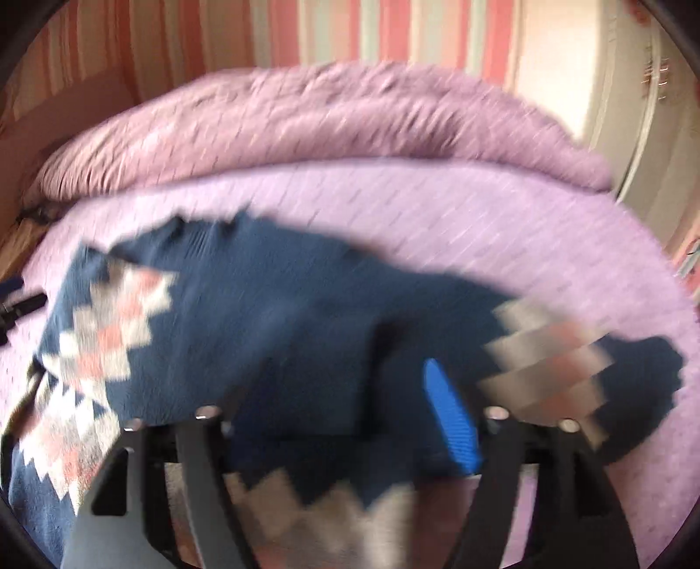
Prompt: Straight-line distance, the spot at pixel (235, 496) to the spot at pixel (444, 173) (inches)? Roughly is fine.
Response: 21

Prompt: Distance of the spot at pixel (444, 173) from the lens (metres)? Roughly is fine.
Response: 0.43

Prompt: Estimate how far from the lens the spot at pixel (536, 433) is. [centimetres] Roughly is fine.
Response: 7

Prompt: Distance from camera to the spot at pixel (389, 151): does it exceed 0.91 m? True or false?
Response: false

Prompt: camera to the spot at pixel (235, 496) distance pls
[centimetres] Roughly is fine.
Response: 14

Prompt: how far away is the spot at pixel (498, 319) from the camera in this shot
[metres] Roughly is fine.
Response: 0.23

